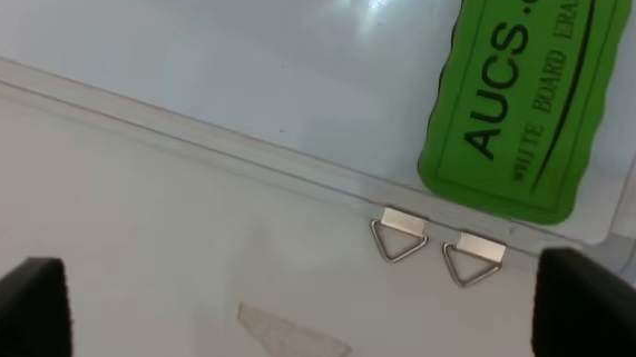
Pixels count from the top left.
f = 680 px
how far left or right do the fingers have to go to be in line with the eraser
Right by 0.102 m
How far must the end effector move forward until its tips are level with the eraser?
Roughly 0.154 m
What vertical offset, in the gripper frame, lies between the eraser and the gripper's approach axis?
Up by 0.005 m
